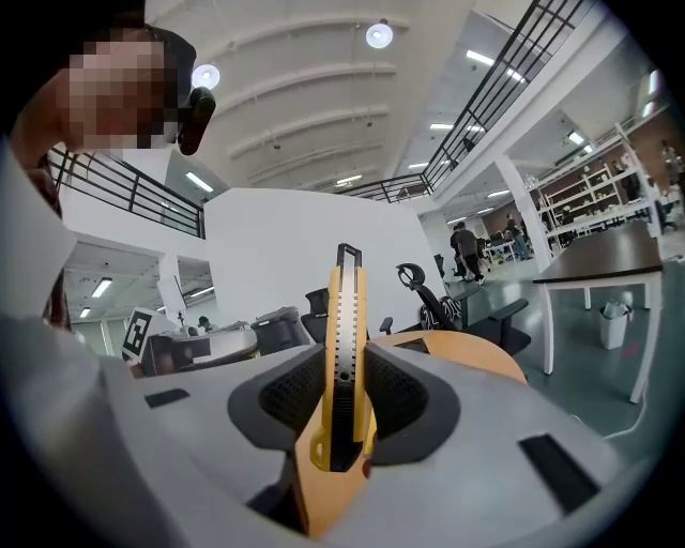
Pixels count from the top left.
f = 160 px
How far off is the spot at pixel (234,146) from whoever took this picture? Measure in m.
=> ~3.83 m.
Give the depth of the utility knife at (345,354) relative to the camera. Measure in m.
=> ~0.10 m.
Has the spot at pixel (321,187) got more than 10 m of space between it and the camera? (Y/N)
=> N.
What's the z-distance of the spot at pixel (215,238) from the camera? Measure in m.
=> ~2.93 m.
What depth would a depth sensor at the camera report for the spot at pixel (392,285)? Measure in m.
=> ~2.63 m.
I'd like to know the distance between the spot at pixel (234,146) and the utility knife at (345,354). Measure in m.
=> ~6.49 m.
